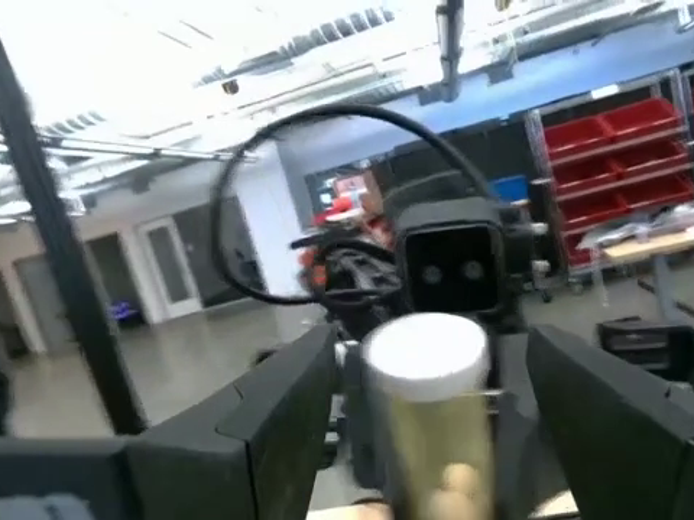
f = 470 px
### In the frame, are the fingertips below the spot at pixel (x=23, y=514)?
No.

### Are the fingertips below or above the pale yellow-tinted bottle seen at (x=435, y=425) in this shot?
Above.

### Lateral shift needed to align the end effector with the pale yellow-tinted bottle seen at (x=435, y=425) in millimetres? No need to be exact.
3 millimeters right.

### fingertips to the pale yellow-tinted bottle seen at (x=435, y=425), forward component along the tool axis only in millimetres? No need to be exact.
9 millimeters.

